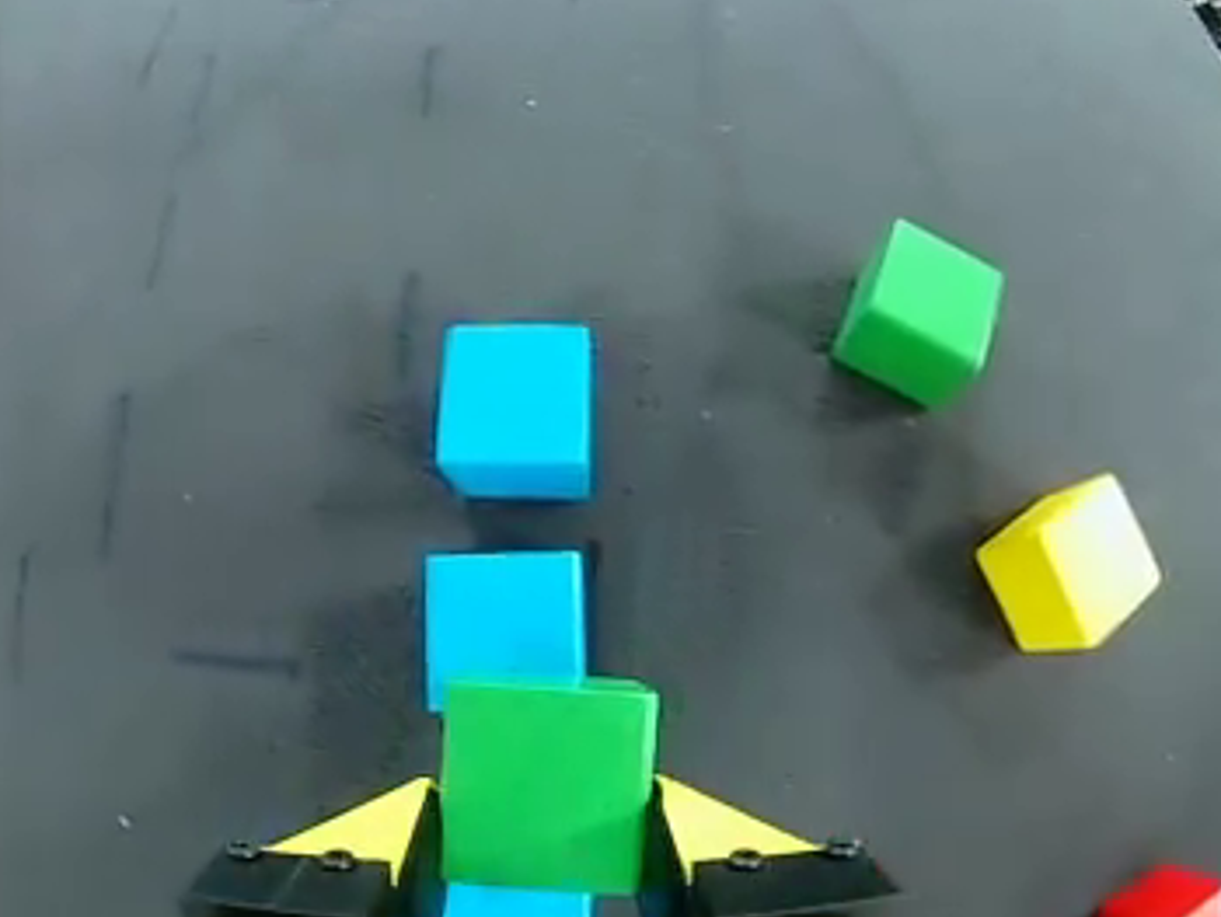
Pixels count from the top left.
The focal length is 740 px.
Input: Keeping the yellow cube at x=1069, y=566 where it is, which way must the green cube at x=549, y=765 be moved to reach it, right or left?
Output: Right.
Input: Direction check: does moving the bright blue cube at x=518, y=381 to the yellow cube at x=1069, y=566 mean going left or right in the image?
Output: Right.
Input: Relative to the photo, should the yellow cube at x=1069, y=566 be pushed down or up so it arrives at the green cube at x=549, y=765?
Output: Down.
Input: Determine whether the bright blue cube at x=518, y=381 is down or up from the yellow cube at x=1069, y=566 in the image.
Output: Up.
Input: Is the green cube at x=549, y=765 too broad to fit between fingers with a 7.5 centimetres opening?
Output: No.
